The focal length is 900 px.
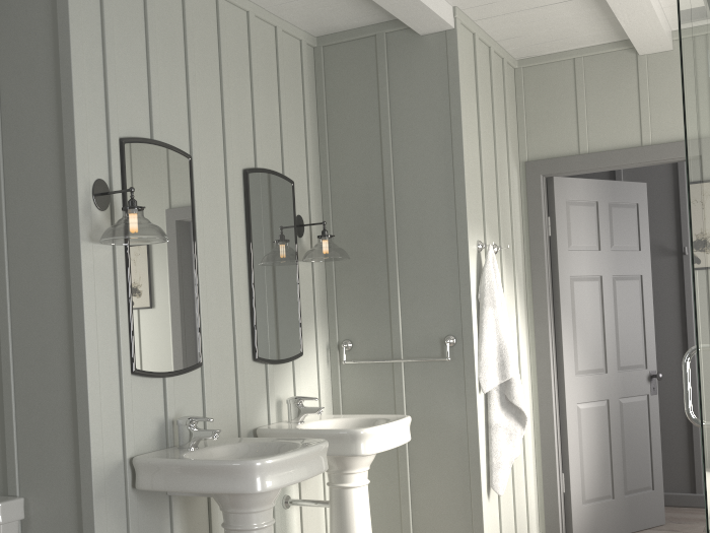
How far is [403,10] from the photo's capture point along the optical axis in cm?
402

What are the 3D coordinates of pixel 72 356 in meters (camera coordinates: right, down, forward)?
(-0.95, 0.30, 2.97)

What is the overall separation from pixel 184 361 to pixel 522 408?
172 cm

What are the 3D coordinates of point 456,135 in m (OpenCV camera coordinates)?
(0.48, -0.61, 4.27)

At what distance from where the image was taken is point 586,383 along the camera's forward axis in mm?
5167

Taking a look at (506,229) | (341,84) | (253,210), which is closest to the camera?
(253,210)

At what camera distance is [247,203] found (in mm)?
3895

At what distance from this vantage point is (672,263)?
606cm

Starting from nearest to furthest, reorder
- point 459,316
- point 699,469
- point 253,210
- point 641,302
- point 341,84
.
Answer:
point 253,210 < point 459,316 < point 341,84 < point 641,302 < point 699,469

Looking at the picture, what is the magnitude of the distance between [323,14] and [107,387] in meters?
2.15

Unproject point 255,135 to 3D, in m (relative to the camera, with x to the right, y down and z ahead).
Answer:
(-0.44, -0.58, 4.01)

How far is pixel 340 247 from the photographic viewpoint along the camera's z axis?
4525mm

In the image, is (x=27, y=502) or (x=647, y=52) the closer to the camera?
(x=27, y=502)

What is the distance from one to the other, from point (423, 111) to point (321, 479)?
6.07 feet

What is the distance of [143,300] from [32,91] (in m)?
0.80

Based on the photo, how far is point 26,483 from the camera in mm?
3040

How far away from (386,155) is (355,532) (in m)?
1.80

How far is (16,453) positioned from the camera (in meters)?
3.06

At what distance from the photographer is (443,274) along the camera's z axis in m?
4.28

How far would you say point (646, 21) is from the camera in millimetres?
4373

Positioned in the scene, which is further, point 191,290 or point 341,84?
point 341,84

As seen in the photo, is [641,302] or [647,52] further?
[641,302]

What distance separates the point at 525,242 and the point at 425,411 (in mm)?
1353
